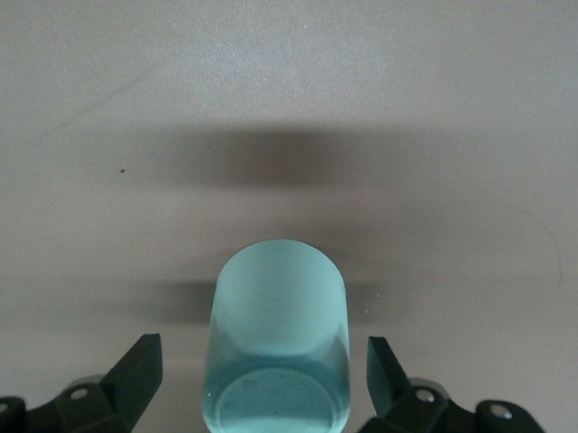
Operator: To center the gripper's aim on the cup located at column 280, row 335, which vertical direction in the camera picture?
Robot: Up
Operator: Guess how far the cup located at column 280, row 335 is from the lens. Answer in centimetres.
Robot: ~12.1 centimeters
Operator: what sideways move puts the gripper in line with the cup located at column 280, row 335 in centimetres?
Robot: Right: 0.7 centimeters
